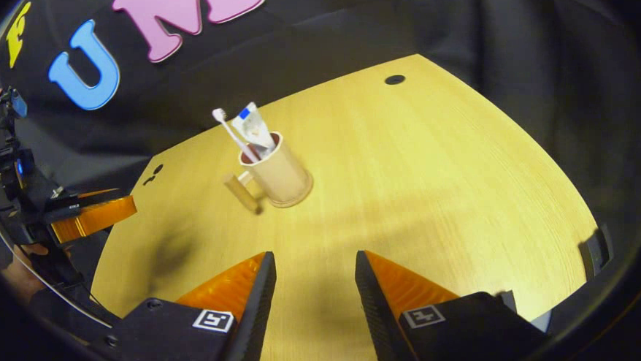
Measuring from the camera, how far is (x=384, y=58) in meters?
0.583

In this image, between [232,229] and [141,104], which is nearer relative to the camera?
[232,229]

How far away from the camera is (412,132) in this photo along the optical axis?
383mm

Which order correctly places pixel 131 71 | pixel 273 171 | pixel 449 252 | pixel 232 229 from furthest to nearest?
1. pixel 131 71
2. pixel 232 229
3. pixel 273 171
4. pixel 449 252

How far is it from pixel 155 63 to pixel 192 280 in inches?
25.04

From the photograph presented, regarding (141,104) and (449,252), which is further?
(141,104)

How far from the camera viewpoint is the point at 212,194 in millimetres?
469

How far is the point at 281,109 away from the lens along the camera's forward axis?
62.4 centimetres

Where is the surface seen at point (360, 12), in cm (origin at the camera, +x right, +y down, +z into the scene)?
(11.2, -48.4, 45.2)

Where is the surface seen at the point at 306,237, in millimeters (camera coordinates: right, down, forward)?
(-18, 92, 322)

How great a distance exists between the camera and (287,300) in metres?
0.262

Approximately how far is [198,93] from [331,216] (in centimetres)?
58.7

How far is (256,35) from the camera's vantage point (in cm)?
47.8

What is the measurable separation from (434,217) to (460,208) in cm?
3.7

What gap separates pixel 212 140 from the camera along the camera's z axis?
0.669 meters

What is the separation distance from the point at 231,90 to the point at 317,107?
0.934ft

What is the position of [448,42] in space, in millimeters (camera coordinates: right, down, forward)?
(385, -436, 494)

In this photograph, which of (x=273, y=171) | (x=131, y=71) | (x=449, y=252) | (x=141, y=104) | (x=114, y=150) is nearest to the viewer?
(x=449, y=252)

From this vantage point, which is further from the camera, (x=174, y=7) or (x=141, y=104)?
(x=141, y=104)

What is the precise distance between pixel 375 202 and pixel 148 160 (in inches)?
36.42

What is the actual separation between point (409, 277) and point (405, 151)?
11.38 inches

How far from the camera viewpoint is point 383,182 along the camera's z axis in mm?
338

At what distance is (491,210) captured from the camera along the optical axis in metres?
0.234
